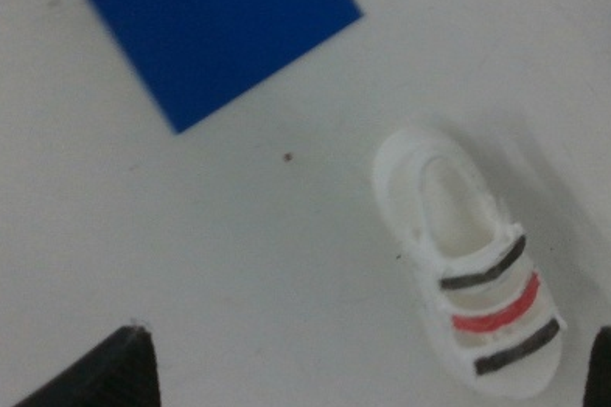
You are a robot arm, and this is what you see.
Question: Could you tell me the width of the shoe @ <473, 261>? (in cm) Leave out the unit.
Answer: 5.4

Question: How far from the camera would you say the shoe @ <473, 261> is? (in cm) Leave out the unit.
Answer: 28.3

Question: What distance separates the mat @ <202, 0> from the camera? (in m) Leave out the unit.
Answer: 0.320

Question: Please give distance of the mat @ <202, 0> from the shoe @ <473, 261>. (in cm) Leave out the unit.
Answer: 16.8

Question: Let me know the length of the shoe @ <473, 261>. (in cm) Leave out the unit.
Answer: 12.9

